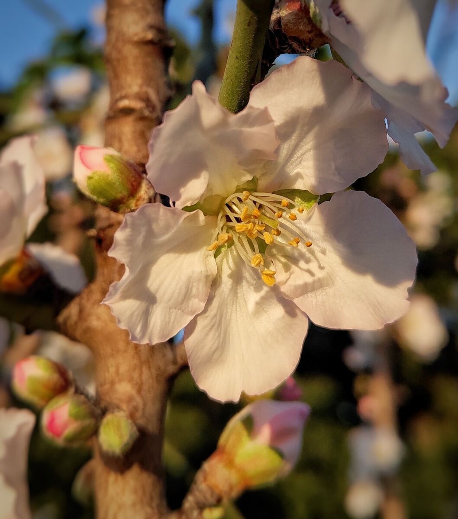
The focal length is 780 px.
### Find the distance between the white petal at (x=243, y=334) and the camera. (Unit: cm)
Its depth is about 10.2 centimeters.

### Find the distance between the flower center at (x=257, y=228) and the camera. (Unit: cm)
Its depth is about 10.6 centimeters.

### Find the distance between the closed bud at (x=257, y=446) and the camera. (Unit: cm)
Its depth is about 10.9 centimeters.

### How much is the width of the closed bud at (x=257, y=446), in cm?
1.1 centimeters or so.

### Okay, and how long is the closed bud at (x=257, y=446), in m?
Looks like 0.018 meters.

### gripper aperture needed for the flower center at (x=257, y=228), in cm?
Best guess: 1.2 centimeters.

